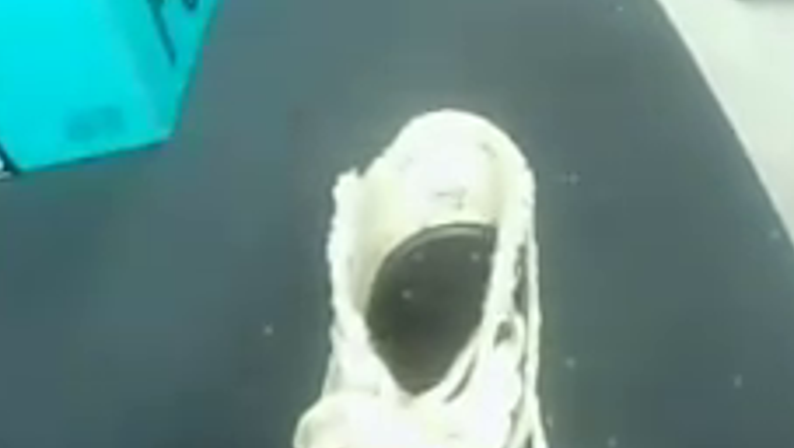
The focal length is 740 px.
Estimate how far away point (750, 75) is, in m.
1.63
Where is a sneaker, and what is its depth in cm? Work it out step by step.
Location: (421, 442)
Endpoints: (320, 399), (533, 386)
Size in pixels = sqrt((533 - 320)^2 + (399 - 386)^2) = 213 px
True size ≈ 7.4 cm
Depth = focal length * true size / size in pixels = 740 * 7.4 / 213 = 25.7 cm
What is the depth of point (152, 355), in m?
0.36
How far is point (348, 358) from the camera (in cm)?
25.8
